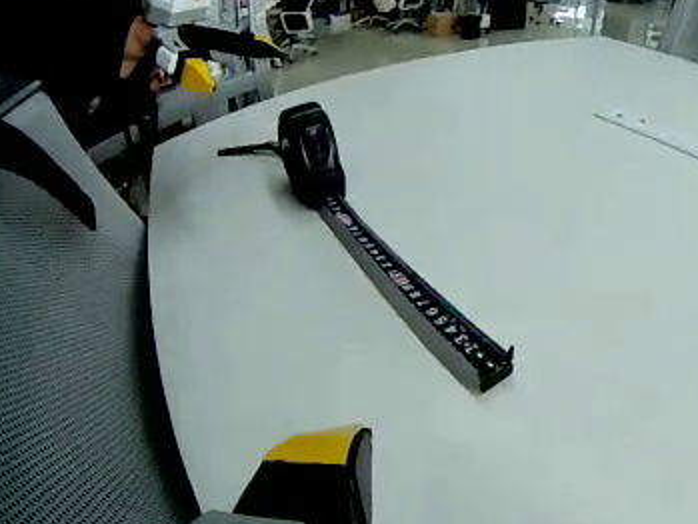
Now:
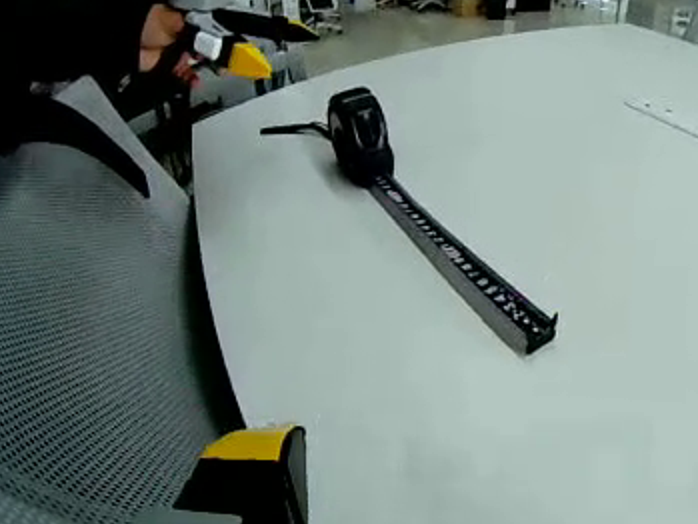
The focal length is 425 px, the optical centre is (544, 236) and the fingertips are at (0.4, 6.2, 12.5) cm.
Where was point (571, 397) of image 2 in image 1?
[529, 438]
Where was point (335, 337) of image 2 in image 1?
[276, 370]
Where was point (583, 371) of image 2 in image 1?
[539, 407]
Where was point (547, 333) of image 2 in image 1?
[502, 368]
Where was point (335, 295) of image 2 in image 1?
[278, 325]
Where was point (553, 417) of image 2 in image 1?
[509, 461]
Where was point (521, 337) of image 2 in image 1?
[474, 374]
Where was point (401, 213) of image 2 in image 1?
[349, 236]
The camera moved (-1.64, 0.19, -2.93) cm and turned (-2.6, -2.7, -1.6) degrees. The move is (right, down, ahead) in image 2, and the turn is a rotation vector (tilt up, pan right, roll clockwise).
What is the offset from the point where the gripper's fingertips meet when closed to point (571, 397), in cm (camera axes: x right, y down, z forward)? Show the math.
In image 1: (529, 438)
Lens distortion: too large to triangulate
Depth by eye ≈ 24.2 cm
Right of the camera ≈ 1.6 cm
Down from the camera ≈ 9.6 cm
Offset = (right, down, depth) - fingertips = (1.6, 9.6, 24.2) - (0.4, 6.2, 12.5) = (1.2, 3.4, 11.7) cm
If I closed now, would that point be between the fingertips? no
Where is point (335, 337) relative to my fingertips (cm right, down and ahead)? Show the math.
In image 1: (276, 370)
Lens distortion: too large to triangulate
Depth by eye ≈ 25.7 cm
Right of the camera ≈ -14.1 cm
Down from the camera ≈ 6.8 cm
Offset = (right, down, depth) - fingertips = (-14.1, 6.8, 25.7) - (0.4, 6.2, 12.5) = (-14.5, 0.6, 13.2) cm
If I closed now, would that point be between the fingertips? no
